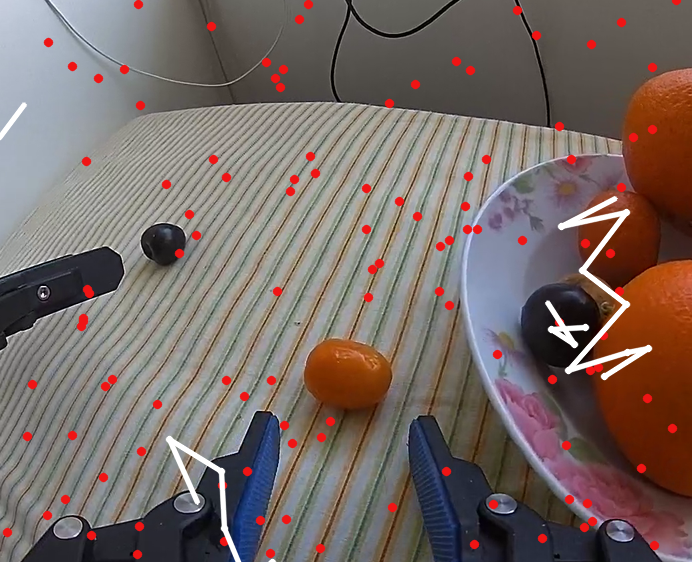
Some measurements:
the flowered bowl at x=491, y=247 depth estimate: 14.0 cm
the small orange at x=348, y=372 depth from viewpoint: 12.8 cm
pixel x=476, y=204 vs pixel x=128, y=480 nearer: pixel x=128, y=480
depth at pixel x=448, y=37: 38.1 cm
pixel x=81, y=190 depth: 30.1 cm
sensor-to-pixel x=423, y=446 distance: 10.0 cm
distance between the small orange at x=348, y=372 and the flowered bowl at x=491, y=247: 6.7 cm
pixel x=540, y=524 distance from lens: 6.6 cm
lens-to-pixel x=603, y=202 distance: 13.2 cm
